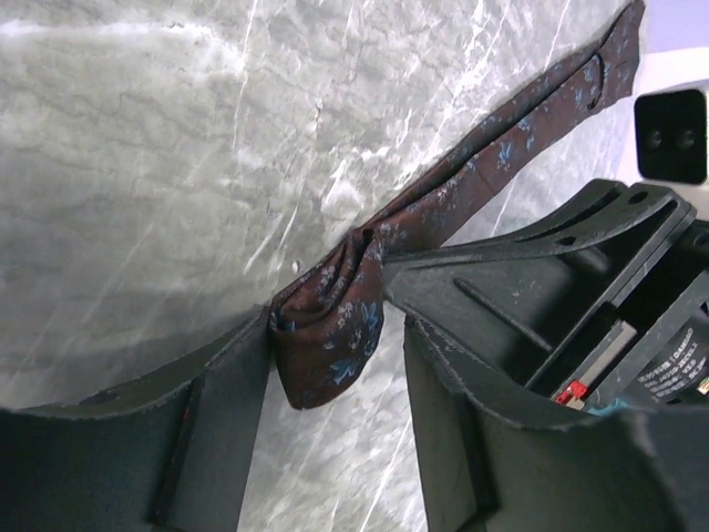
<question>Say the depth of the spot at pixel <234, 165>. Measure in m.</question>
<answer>0.132</answer>
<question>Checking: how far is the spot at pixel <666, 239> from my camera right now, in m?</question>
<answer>0.166</answer>
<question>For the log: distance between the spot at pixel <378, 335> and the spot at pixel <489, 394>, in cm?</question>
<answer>7.5</answer>
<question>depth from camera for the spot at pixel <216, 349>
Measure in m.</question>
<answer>0.104</answer>
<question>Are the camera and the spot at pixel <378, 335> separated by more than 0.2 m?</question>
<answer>No</answer>
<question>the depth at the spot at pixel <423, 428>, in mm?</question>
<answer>107</answer>
